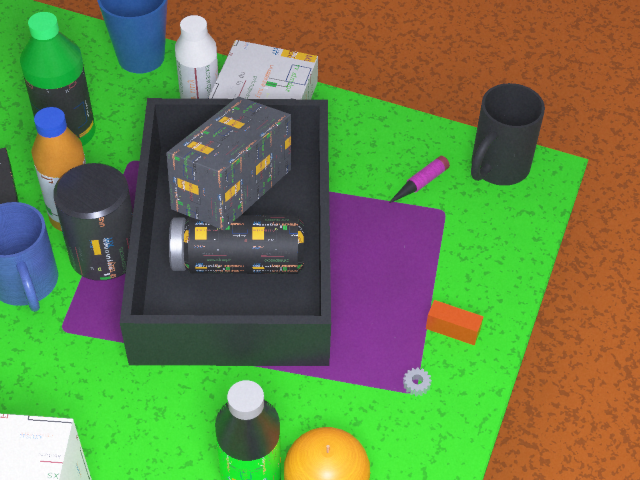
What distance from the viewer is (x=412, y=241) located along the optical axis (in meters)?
1.241

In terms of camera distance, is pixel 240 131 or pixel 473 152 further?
pixel 473 152

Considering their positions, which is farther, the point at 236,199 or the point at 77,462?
the point at 236,199

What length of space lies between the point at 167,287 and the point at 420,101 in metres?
1.282

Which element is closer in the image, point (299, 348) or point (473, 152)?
point (299, 348)

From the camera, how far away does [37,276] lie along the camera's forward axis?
1.156m

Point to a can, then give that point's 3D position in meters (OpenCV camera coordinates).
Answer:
(95, 219), at (-0.220, -0.020, 1.118)

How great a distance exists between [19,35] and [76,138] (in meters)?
0.330

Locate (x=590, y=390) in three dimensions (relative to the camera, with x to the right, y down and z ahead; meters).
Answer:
(0.462, 0.257, 1.950)

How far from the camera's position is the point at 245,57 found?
135.3cm

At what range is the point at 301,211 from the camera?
1260mm

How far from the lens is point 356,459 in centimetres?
100.6

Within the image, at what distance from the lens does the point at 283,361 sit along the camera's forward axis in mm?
1133

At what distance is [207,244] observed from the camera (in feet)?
3.808

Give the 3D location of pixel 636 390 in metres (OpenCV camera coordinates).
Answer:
(0.541, 0.257, 1.951)

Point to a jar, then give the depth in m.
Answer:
(238, 246), 1.161 m

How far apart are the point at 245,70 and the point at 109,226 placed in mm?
302

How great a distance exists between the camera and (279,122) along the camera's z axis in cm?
119.0

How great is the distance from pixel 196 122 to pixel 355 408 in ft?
1.255
